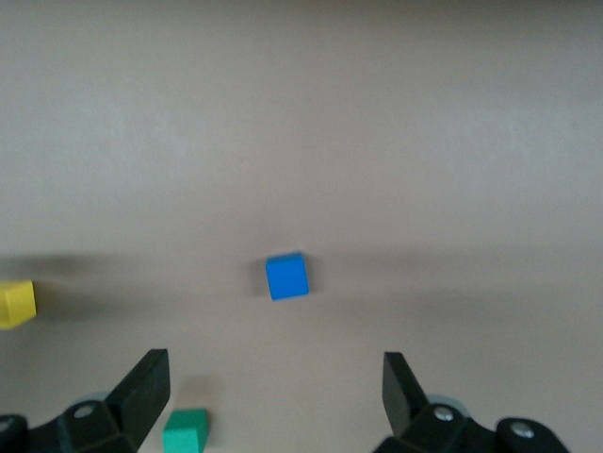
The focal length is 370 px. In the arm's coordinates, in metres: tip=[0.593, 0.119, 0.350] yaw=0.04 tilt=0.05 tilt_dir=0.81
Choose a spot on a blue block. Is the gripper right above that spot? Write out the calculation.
Blue block: at (285, 269)
Going straight down, the gripper lands at: (285, 249)
Gap right in the picture ≈ 0.000 m
Gap up in the picture ≈ -0.019 m
Picture right, in the arm's axes = (cos(yaw), sin(yaw)) = (cos(0.04), sin(0.04)) = (0.999, 0.040)
Picture up, in the arm's axes = (-sin(yaw), cos(yaw)) = (-0.040, 0.999)
Move = gap right × picture right + gap up × picture up = 0.000 × (0.999, 0.040) + (-0.019) × (-0.040, 0.999) = (0.001, -0.019) m
Target = tip + move = (0.593, 0.119) + (0.001, -0.019) = (0.594, 0.100) m
Length of the move = √(0.001² + (-0.019)²) = 0.019 m
Lined up (within 0.02 m)? 0.019 < 0.02, so yes
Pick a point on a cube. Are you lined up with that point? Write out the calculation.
Cube: at (187, 429)
Going straight down, the gripper lands at: (285, 249)
Gap right in the picture ≈ -0.141 m
Gap up in the picture ≈ -0.243 m
Picture right, in the arm's axes = (cos(yaw), sin(yaw)) = (cos(0.04), sin(0.04)) = (0.999, 0.040)
Picture up, in the arm's axes = (-sin(yaw), cos(yaw)) = (-0.040, 0.999)
Move = gap right × picture right + gap up × picture up = -0.141 × (0.999, 0.040) + (-0.243) × (-0.040, 0.999) = (-0.131, -0.248) m
Target = tip + move = (0.593, 0.119) + (-0.131, -0.248) = (0.462, -0.129) m
Length of the move = √((-0.131)² + (-0.248)²) = 0.280 m
Lined up (within 0.02 m)? 0.280 ≥ 0.02, so no
